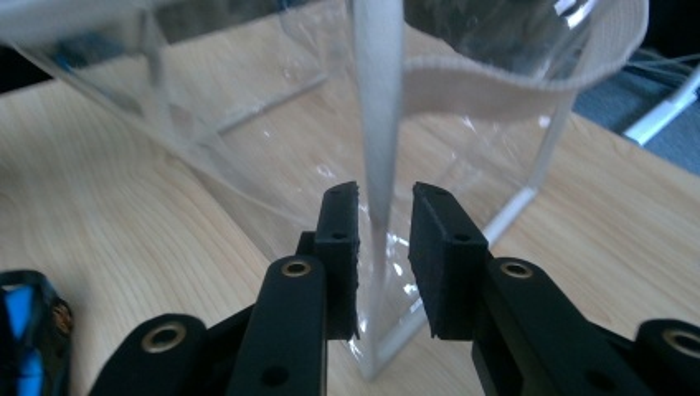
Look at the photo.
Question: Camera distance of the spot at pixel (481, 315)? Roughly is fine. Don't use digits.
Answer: three inches

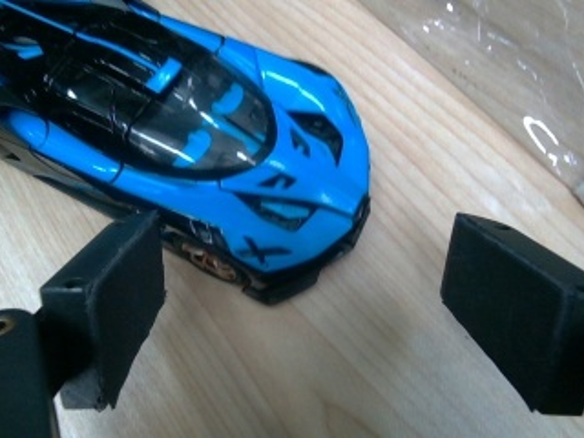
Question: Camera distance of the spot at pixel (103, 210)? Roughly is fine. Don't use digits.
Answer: five inches

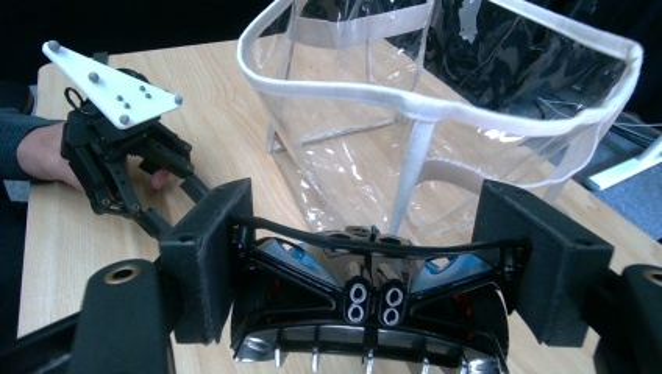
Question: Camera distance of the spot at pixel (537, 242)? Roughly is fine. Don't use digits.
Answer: three inches

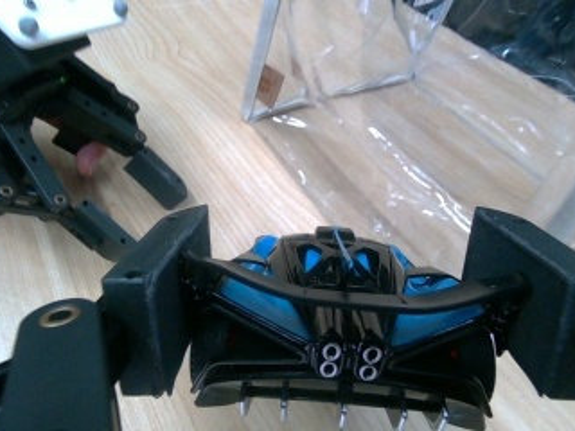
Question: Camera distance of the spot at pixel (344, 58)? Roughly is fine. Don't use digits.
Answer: seventeen inches

